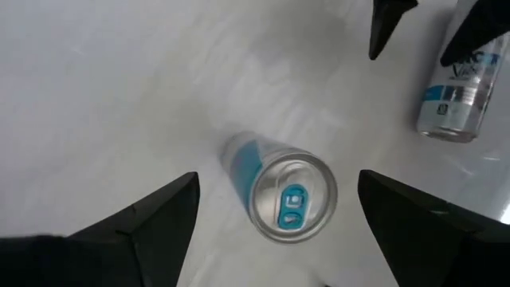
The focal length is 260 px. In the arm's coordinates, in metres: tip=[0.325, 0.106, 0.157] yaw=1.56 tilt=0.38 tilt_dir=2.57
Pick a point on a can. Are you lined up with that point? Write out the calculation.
Can: at (284, 182)
Going straight down, the gripper lands at: (258, 175)
Error right in the image ≈ 0.014 m
Error up in the image ≈ -0.004 m
Image right, in the arm's axes = (cos(yaw), sin(yaw)) = (cos(1.56), sin(1.56)) = (0.011, 1.000)
Image up, in the arm's axes = (-sin(yaw), cos(yaw)) = (-1.000, 0.011)
Move = error right × image right + error up × image up = 0.014 × (0.011, 1.000) + (-0.004) × (-1.000, 0.011) = (0.004, 0.014) m
Target = tip + move = (0.325, 0.106) + (0.004, 0.014) = (0.329, 0.120) m
Distance to move = √(0.004² + 0.014²) = 0.015 m
Lined up (within 0.02 m)? 0.015 < 0.02, so yes
